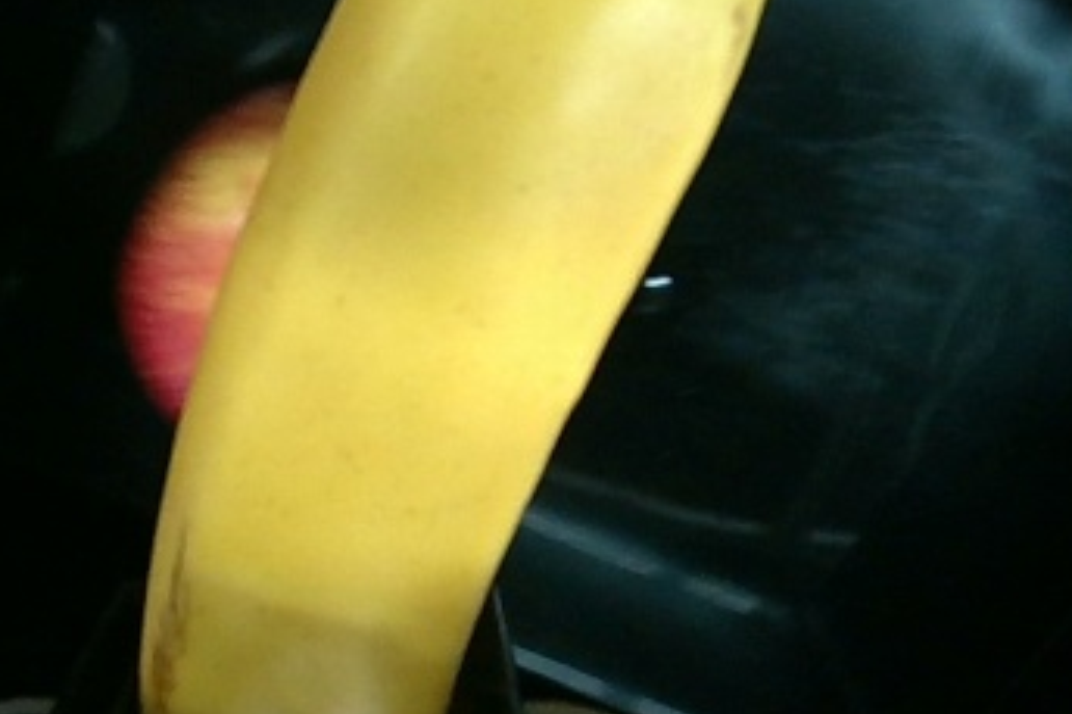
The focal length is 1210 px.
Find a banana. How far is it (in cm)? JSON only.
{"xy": [465, 260], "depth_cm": 11.1}
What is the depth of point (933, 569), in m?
0.316
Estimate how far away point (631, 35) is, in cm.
10.4
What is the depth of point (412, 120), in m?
0.109
